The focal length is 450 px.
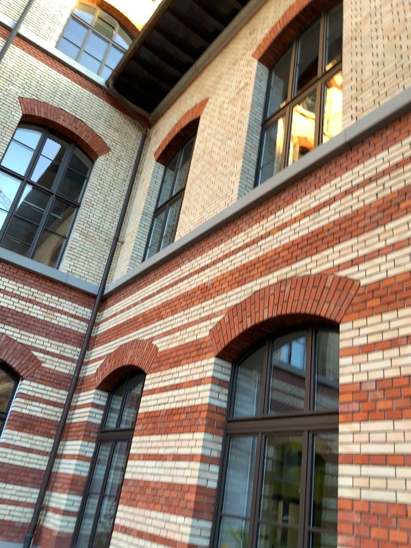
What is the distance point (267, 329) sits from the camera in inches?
181

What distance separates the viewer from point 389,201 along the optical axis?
3777mm

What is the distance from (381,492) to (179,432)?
251 cm

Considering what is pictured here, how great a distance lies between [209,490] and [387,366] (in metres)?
2.29

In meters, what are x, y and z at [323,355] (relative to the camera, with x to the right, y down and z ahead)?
(1.08, 0.79, 4.14)

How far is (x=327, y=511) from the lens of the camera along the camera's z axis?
363cm

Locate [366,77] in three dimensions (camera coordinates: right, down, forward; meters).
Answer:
(1.62, -1.92, 4.57)

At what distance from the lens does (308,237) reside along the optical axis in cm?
454

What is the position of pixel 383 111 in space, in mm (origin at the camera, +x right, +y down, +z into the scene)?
(1648, -1450, 4199)

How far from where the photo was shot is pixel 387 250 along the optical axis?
3.62m

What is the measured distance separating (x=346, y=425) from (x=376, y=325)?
0.77 meters

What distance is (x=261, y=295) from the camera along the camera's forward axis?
4797 mm

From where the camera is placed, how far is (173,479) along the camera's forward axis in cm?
468

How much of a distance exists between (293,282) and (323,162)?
136 cm

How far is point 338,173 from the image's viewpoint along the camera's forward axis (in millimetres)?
4531

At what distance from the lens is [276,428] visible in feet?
13.6
